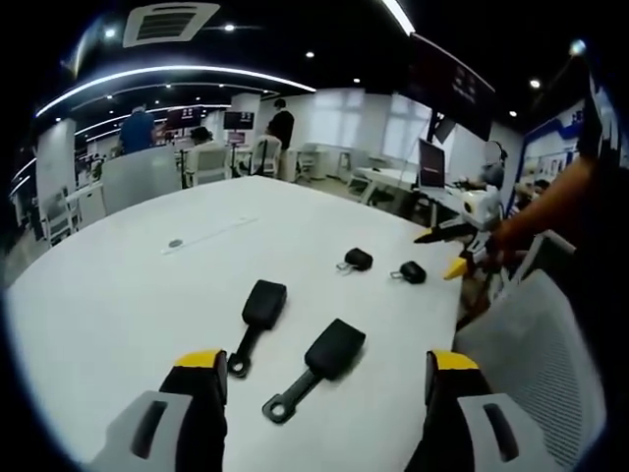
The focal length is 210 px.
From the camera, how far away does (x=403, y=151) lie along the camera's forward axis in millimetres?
3538

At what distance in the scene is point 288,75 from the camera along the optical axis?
3.53 meters

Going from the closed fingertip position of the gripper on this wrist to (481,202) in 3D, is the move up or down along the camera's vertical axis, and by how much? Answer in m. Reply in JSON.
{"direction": "up", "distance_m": 0.144}

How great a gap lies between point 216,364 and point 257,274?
1.002ft

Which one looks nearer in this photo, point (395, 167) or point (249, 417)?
point (249, 417)

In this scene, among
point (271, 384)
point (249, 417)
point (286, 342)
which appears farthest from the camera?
point (286, 342)

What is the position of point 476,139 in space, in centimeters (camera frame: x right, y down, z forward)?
(260.7, -191.3, 247.9)

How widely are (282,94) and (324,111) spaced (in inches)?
65.67

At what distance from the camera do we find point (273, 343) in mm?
253

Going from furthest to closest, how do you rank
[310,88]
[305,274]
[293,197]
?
1. [310,88]
2. [293,197]
3. [305,274]

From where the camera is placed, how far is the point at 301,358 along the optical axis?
240mm

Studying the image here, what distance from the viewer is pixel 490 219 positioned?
28.7 cm

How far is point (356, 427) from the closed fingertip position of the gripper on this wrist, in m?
0.15

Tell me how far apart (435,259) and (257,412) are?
52.9 cm

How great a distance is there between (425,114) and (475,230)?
409.7 cm

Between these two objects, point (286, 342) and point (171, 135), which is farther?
point (171, 135)

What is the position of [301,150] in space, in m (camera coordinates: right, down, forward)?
(-0.459, -1.968, 3.765)

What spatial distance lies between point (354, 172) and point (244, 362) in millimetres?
2169

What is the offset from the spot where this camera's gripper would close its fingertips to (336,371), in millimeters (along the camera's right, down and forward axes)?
(11, 81, 96)

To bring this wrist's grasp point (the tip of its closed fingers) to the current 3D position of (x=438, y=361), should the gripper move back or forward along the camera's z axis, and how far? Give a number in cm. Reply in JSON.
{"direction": "back", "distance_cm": 3.4}

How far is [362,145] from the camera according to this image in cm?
394.0

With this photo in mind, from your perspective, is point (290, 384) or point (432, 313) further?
point (432, 313)

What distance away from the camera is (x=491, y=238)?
29.2cm

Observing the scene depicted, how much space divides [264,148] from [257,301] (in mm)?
2685

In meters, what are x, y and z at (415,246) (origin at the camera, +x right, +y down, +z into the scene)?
(0.259, -0.012, 0.554)

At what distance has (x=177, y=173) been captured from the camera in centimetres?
85.7

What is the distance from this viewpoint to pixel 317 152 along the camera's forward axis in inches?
156.71
